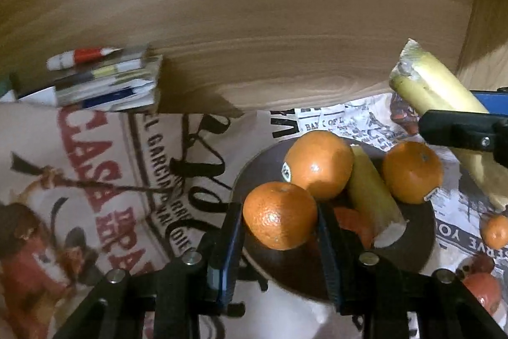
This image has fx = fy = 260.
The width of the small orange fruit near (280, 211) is 3.2 centimetres.
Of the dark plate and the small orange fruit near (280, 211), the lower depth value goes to the small orange fruit.
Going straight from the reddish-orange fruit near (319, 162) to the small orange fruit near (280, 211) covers 11.4 centimetres.
